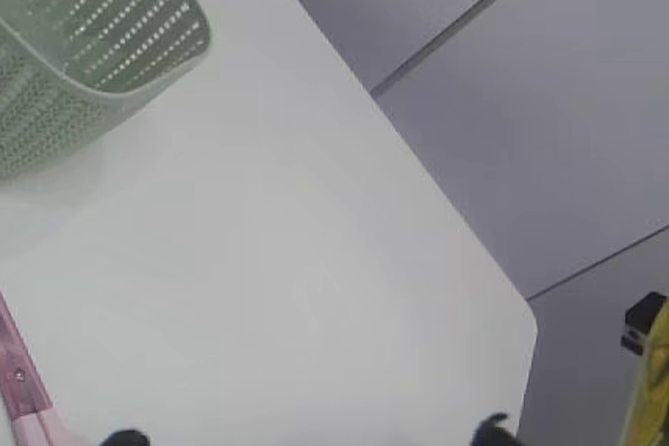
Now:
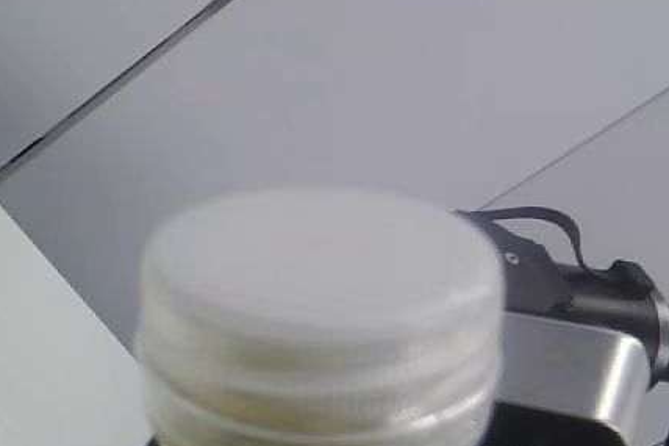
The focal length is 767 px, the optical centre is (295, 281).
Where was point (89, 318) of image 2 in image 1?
[453, 217]
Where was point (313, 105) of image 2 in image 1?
out of view
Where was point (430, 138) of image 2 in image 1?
out of view
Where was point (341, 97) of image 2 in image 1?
out of view
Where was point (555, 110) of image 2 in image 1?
out of view
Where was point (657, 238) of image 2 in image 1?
out of view
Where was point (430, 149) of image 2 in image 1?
out of view
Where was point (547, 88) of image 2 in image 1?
out of view
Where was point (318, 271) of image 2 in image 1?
out of view
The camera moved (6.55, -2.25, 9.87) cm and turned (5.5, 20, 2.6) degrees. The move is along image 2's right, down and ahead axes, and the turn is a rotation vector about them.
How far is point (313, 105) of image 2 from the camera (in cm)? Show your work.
Match in image 1: out of view, so can't triangulate
Estimated depth ≈ 70.3 cm
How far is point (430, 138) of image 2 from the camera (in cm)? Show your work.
Match in image 1: out of view, so can't triangulate
Estimated depth ≈ 71.6 cm
